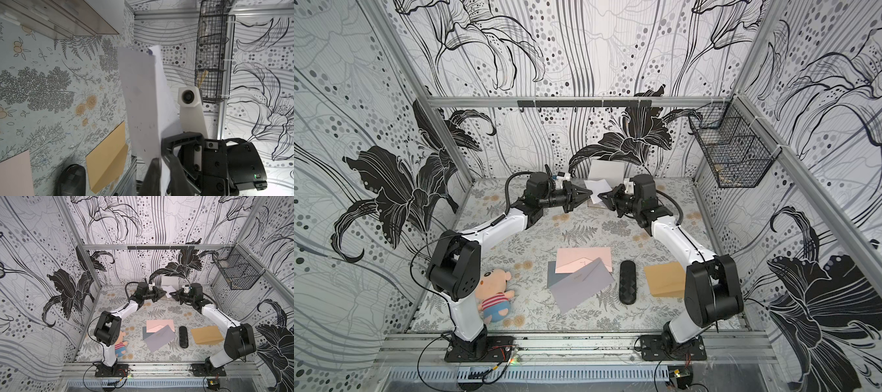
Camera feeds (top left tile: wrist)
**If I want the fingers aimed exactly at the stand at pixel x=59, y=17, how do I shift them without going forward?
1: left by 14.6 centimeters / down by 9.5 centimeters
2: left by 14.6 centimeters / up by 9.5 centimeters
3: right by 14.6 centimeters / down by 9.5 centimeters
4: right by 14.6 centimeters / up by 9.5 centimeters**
2

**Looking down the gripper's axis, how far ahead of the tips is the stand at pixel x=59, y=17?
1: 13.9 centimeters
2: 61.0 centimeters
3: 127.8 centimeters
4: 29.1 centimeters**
1

